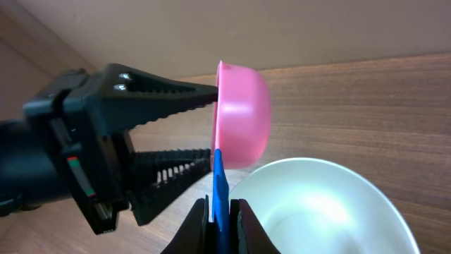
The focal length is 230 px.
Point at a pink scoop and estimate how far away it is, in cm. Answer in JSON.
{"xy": [242, 128], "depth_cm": 12.5}
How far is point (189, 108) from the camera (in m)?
0.144
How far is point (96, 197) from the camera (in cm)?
13.7
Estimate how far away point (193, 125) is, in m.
0.502
